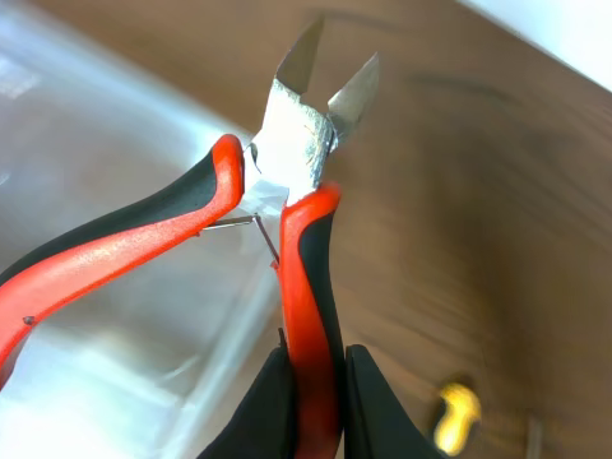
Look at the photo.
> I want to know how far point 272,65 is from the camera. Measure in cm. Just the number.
36.1
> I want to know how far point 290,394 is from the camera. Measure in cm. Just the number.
7.8
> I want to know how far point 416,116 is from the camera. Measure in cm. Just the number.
37.0
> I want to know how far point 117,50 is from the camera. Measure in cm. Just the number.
34.6
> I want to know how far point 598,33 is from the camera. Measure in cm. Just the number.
35.7
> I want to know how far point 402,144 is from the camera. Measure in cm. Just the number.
36.4
